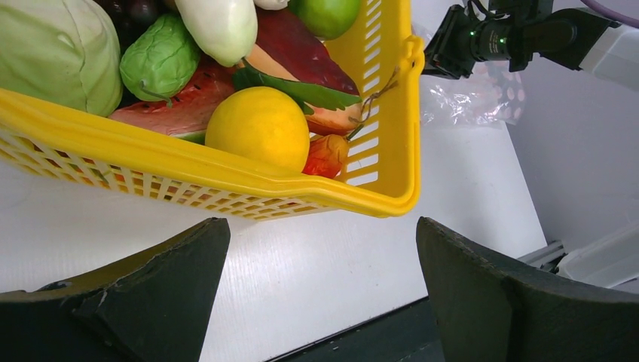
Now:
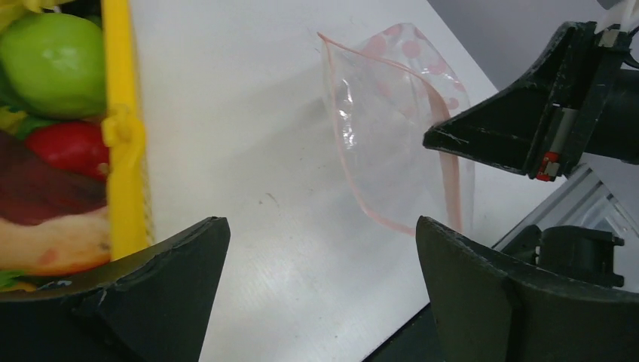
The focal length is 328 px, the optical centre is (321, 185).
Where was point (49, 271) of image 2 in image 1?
[317, 120]
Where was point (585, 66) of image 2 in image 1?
moved
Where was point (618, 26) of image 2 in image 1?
moved
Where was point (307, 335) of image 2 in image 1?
[358, 275]
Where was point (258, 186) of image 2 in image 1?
hidden
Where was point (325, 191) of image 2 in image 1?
hidden
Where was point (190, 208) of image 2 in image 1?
hidden
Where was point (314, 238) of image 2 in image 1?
hidden
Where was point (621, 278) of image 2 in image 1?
hidden
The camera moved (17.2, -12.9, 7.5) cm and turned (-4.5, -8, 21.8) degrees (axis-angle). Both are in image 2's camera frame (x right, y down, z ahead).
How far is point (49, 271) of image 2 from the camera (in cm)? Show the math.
In image 1: (317, 120)
Lens distortion: small
With the camera's turn undone = (317, 120) rotated by (4.5, 8, -21.8) degrees = (333, 91)
Shift in x = 333 − 49 = 284 px
Pixels from centre = 333 − 321 = 12 px
Depth = (focal length × move right − pixels from centre × move ahead) / shift = (328 × 17.2 − 12 × 7.5) / 284 = (5641.6 − 90) / 284 = 5551.6 / 284 = 19.5 cm
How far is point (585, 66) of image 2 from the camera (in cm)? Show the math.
In image 1: it moved, so can't triangulate
Estimated depth ≈ 19.8 cm
